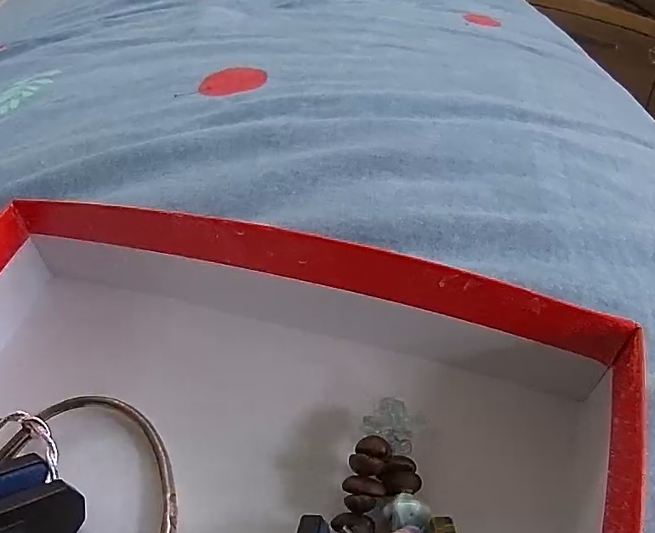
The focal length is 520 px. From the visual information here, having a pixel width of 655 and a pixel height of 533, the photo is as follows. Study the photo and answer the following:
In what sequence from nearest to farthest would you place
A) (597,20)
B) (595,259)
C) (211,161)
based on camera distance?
(595,259), (211,161), (597,20)

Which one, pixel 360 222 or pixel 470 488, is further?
pixel 360 222

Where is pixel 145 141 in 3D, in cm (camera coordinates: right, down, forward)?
(-9.6, -7.0, 26.2)

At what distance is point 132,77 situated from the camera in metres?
0.354

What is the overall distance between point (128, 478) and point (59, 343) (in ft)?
0.196

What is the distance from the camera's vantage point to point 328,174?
0.736 ft

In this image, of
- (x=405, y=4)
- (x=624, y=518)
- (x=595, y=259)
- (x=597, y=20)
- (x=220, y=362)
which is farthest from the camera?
(x=597, y=20)

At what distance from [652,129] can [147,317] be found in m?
0.368

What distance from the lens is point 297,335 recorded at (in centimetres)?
15.4

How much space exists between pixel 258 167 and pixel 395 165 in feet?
0.198

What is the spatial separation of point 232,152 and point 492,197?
0.120 m

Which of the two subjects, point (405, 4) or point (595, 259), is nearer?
point (595, 259)

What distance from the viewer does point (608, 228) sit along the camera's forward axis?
203 mm

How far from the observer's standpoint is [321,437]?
0.434ft

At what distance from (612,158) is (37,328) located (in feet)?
0.946

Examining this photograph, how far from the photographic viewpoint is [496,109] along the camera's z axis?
0.288 metres

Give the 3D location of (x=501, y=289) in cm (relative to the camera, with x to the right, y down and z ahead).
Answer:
(4.1, 0.5, 12.1)

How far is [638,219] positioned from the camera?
214 millimetres

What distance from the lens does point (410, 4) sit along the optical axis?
1.720 ft

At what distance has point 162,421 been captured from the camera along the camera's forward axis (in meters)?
0.138

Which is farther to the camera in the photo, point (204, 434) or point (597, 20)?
point (597, 20)

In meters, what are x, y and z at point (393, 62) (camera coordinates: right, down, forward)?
(0.043, -0.148, 0.354)

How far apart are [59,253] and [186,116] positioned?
138 millimetres
